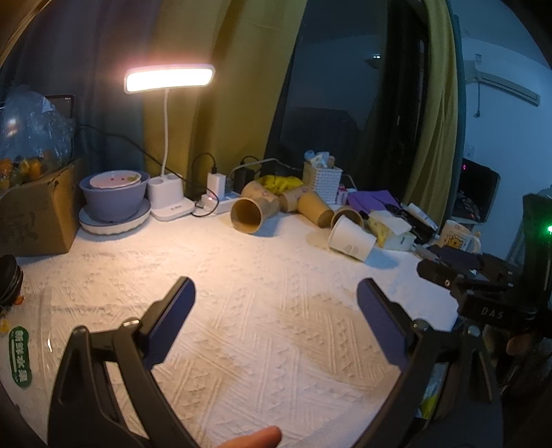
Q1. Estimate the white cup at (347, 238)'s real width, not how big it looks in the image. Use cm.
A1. The width of the white cup at (347, 238) is 6 centimetres.

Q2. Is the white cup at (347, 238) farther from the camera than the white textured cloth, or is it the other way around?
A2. Of the white cup at (347, 238) and the white textured cloth, the one with the larger depth is the white cup.

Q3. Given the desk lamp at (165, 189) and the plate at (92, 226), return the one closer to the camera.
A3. In the depth comparison of the desk lamp at (165, 189) and the plate at (92, 226), the closer one is the plate.

